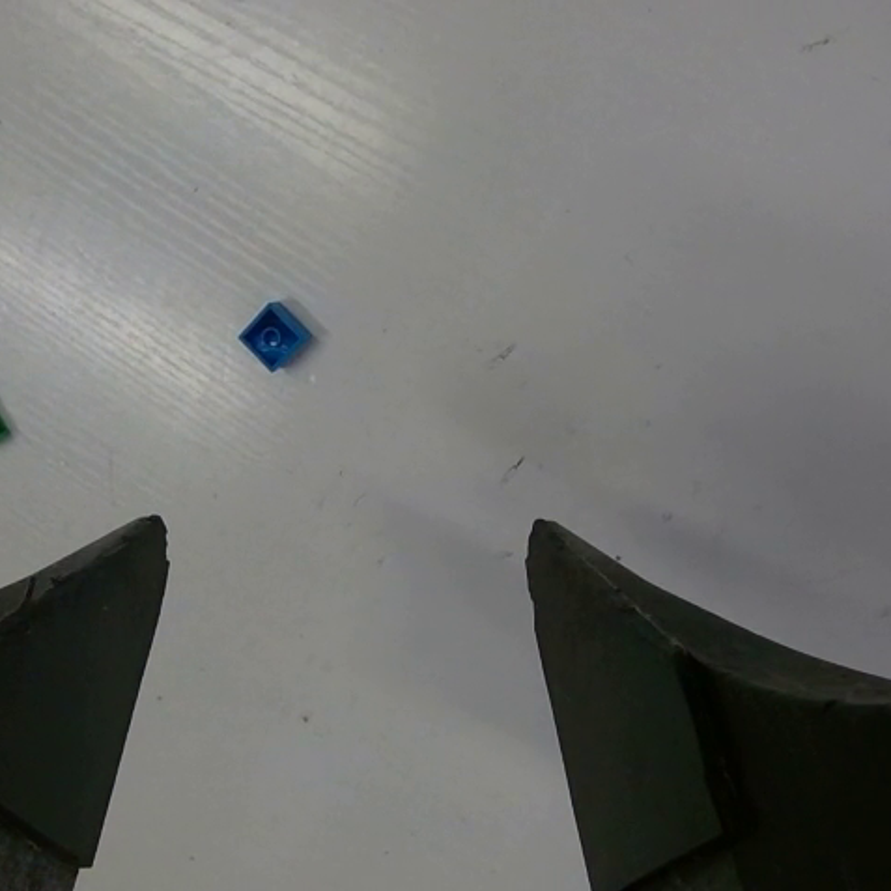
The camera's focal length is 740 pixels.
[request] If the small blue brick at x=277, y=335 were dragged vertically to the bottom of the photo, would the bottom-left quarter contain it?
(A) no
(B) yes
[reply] B
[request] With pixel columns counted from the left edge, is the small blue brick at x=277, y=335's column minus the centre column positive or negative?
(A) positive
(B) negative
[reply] B
